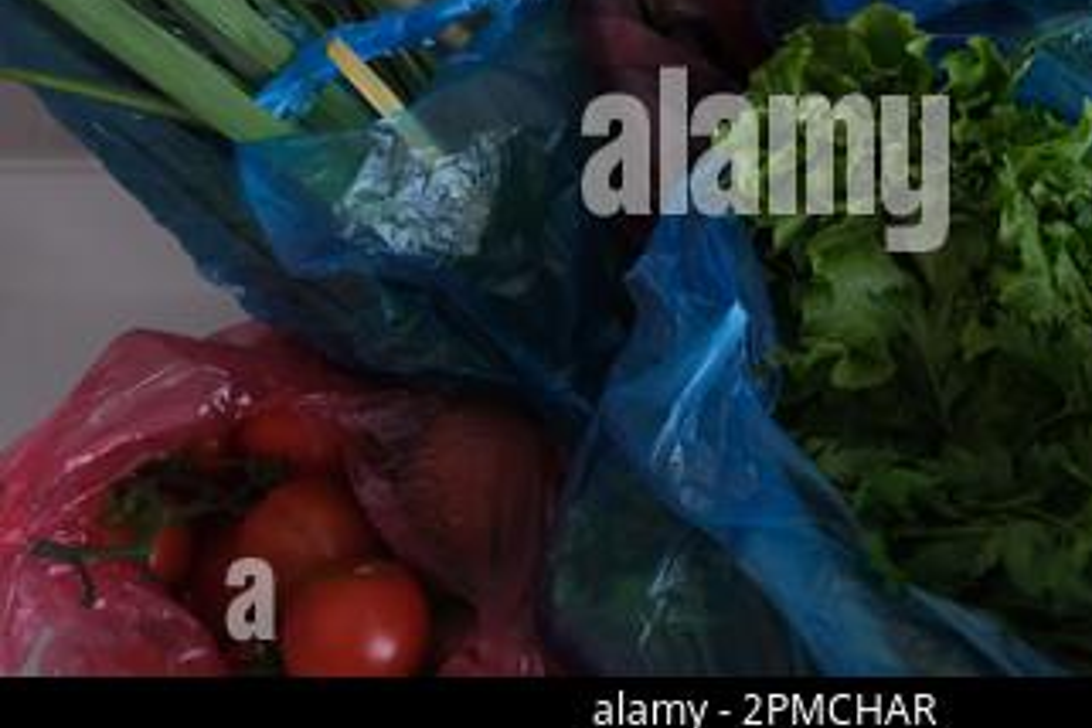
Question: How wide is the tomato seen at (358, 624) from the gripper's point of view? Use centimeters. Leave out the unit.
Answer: 6.4

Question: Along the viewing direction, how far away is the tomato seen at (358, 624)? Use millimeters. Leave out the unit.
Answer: 945

